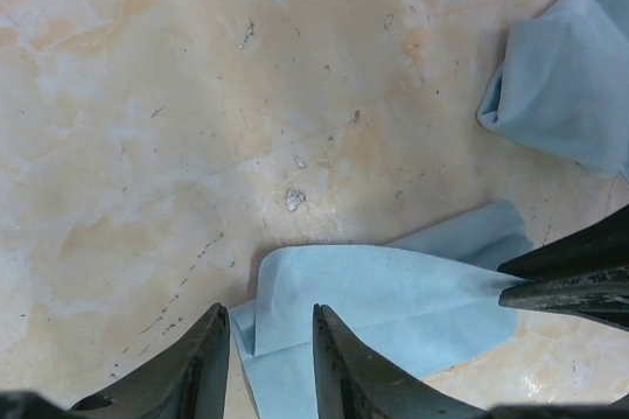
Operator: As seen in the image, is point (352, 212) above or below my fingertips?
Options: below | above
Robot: above
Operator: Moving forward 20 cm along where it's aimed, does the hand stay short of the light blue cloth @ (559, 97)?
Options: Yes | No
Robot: No
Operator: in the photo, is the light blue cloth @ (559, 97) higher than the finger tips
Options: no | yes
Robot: yes
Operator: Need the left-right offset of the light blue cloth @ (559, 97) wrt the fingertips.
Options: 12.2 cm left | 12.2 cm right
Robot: 12.2 cm right
